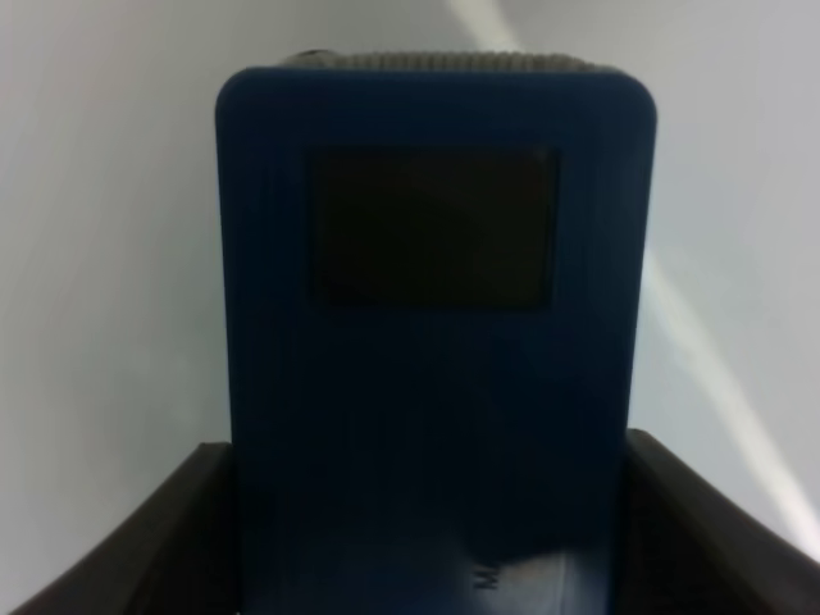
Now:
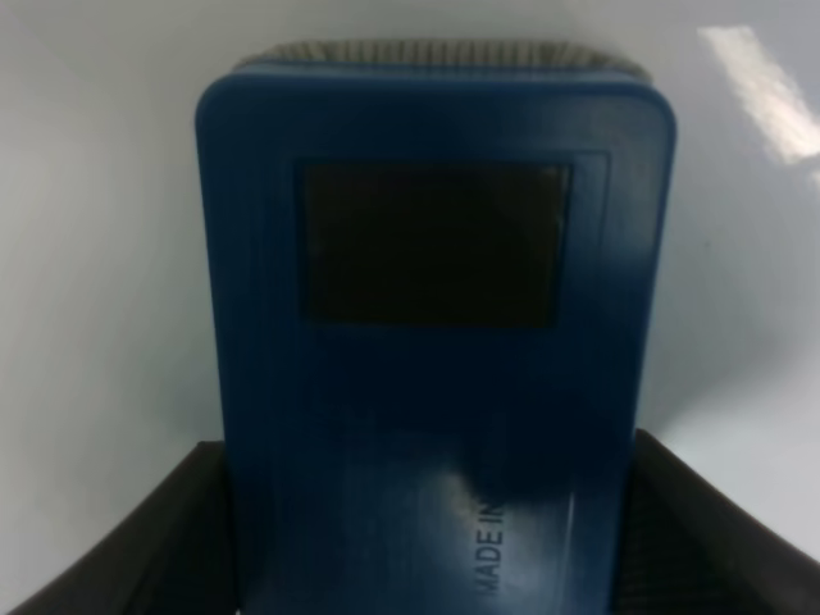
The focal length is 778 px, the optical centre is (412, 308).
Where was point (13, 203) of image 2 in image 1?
hidden
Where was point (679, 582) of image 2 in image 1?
on the gripper
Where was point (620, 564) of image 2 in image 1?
on the gripper
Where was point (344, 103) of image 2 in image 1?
moved
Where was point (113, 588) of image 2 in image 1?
on the gripper
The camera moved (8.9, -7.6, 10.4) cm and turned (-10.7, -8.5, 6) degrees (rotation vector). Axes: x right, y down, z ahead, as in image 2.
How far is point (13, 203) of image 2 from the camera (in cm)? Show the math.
Match in image 1: hidden, so can't triangulate
Depth by eye ≈ 12.3 cm
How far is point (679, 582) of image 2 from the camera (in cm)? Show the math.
Match in image 1: it moves with the camera, so can't triangulate
Depth by eye ≈ 10.1 cm
